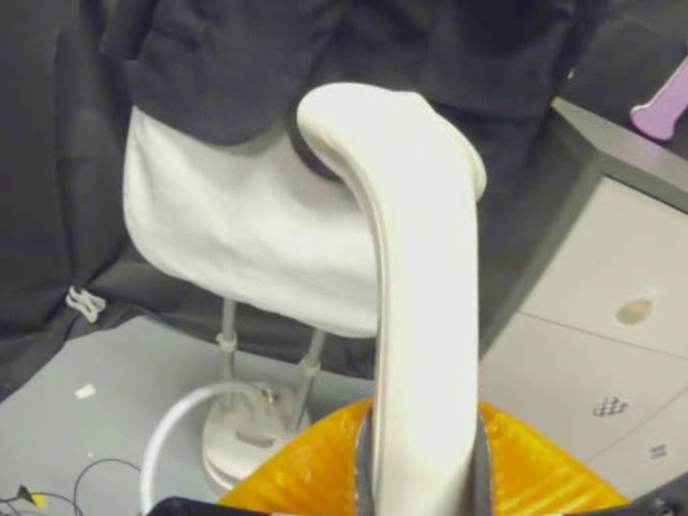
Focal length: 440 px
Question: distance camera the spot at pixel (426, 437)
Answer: 11.1 cm

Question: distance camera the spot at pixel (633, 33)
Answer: 59.6 cm

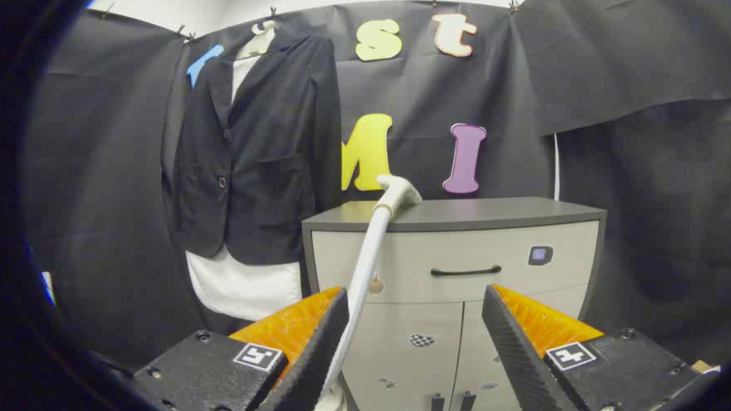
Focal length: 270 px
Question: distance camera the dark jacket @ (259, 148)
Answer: 52.0 cm

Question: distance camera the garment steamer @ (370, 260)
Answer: 33.4 cm

